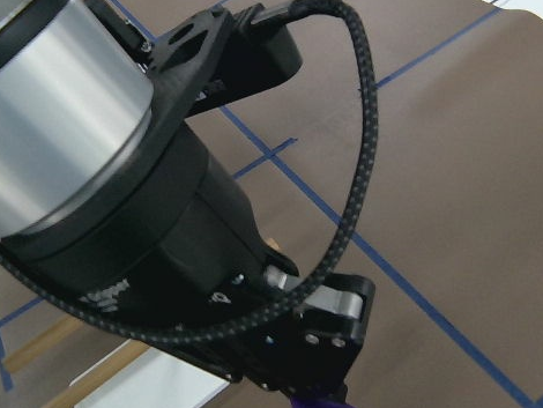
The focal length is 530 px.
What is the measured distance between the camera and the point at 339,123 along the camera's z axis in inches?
27.96

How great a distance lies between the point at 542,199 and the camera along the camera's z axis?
57.1 cm

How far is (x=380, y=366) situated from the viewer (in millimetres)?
501

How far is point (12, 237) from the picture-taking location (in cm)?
16.0

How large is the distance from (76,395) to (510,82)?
0.61 m

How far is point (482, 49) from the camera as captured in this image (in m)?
0.73

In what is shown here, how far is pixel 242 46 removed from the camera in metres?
0.21

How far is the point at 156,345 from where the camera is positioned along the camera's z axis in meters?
0.19

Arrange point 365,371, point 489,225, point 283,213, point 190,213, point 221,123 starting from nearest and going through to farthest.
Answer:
1. point 190,213
2. point 365,371
3. point 489,225
4. point 283,213
5. point 221,123

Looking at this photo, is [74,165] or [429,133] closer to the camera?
[74,165]

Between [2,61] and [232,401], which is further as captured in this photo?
[232,401]

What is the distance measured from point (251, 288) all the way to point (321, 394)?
84 millimetres

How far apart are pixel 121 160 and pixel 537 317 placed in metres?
0.46

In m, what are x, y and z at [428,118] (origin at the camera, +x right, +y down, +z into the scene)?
(0.194, -0.107, 0.677)

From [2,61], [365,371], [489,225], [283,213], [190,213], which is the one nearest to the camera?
[2,61]

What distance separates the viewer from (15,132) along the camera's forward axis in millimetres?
139

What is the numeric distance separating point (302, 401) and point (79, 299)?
127 millimetres

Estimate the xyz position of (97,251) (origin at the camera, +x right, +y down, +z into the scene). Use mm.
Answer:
(-54, 15, 163)

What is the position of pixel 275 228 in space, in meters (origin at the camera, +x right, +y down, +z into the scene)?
(0.004, 0.028, 0.626)

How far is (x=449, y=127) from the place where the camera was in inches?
26.03

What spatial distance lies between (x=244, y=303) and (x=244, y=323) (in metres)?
0.02

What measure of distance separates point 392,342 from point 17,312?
0.44m

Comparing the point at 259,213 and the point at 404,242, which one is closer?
the point at 404,242
